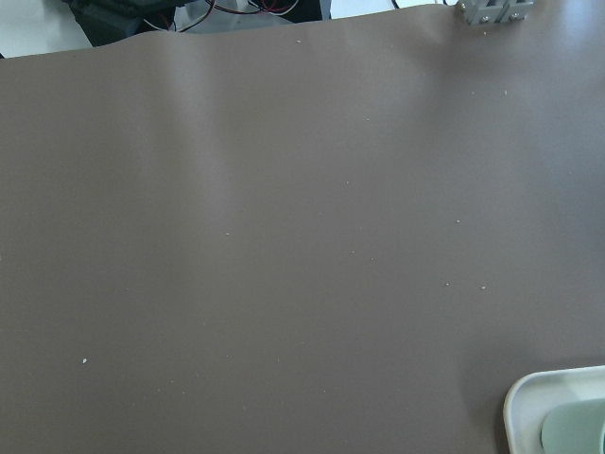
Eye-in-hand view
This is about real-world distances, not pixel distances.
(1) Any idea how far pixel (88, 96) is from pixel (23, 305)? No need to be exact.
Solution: 0.20 m.
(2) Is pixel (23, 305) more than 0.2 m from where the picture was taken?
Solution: Yep.
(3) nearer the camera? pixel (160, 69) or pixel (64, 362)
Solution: Pixel (64, 362).
